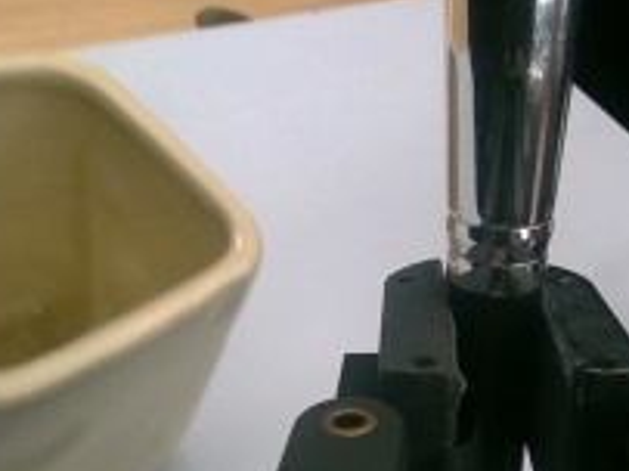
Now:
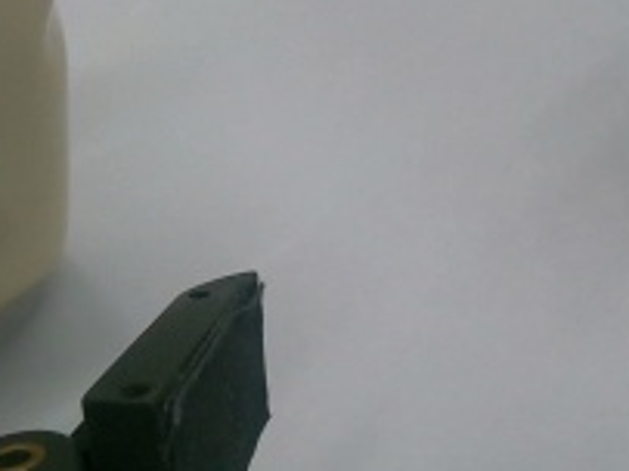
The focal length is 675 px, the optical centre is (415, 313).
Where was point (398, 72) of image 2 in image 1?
hidden
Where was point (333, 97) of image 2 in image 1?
[380, 303]
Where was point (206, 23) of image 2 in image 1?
[282, 240]
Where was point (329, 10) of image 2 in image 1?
[378, 227]
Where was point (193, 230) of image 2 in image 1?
[270, 421]
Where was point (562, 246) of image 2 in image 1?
hidden
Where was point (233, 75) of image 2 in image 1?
[303, 285]
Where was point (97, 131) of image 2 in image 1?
hidden
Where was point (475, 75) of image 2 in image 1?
hidden
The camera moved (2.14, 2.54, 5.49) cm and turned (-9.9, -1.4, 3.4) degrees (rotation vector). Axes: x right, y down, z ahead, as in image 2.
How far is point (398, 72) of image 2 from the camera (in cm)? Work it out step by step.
Same point in image 1: hidden, so can't triangulate
Depth by eye ≈ 28.8 cm
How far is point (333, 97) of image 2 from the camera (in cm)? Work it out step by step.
Same point in image 1: (380, 303)
Lens distortion: small
With the camera's turn undone = (380, 303) rotated by (9.9, 1.4, -3.4) degrees = (392, 187)
Disparity in y = 187 − 97 = 90 px
Pixels from centre = 187 − 313 = -126 px
Depth = (focal length × move down − pixels from centre × move ahead) ÷ disparity = (675 × 2.54 − (-126) × 5.49) ÷ 90 = (1714.5 − (-691.74)) ÷ 90 = 2406.24 ÷ 90 = 26.7 cm
